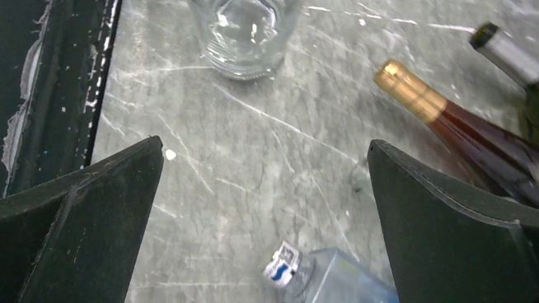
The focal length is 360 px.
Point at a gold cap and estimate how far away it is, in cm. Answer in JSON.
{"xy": [424, 101], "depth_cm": 31.5}
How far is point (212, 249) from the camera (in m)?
0.33
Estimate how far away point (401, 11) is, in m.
0.40
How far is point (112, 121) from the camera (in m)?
0.35
